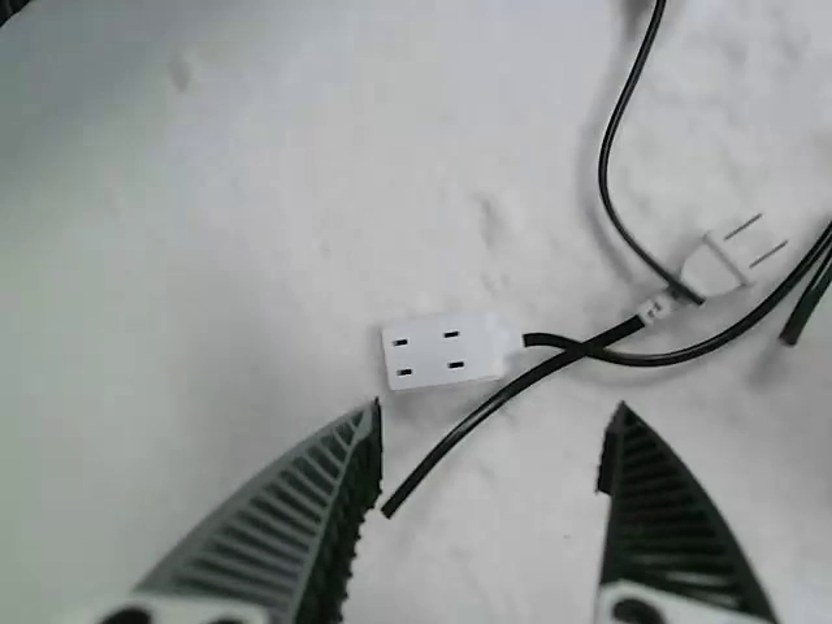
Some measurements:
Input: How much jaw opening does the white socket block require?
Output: Approximately 2.7 cm.
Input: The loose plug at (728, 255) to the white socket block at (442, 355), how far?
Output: Approximately 10.9 cm.
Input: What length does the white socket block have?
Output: Approximately 5.6 cm.
